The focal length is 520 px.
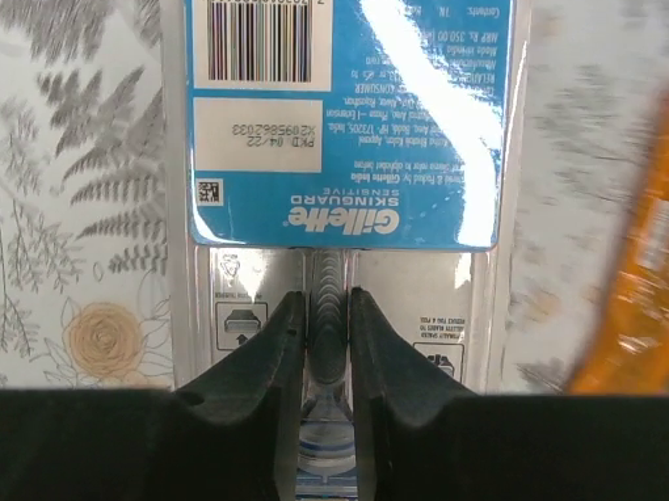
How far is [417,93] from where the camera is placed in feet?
0.377

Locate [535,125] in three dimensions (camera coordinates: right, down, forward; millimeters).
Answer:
(102, -63, 258)

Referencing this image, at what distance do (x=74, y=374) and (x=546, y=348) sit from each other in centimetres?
24.5

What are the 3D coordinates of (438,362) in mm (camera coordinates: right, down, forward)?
(29, 31, 144)

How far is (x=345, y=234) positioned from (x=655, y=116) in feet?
0.719

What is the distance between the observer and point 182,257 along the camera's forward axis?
135mm

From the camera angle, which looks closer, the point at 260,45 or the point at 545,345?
the point at 260,45

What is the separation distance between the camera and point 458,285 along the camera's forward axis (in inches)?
5.42

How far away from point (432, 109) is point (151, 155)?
18.4cm

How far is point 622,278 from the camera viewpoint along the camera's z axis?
9.90 inches

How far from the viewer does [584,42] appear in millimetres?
254

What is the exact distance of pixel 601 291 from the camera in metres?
0.265

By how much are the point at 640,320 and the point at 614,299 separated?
0.049 ft

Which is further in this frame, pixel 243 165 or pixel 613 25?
pixel 613 25

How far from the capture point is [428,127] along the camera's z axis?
0.117m

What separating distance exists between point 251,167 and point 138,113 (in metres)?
0.166

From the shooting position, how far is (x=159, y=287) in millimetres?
264

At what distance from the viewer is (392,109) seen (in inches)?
4.54

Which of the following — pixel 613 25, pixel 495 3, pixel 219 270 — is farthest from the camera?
pixel 613 25

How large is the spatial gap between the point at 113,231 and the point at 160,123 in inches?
2.35

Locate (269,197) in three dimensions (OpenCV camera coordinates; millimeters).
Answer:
(-15, -13, 121)

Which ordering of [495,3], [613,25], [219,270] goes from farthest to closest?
[613,25]
[219,270]
[495,3]

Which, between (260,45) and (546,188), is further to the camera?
(546,188)
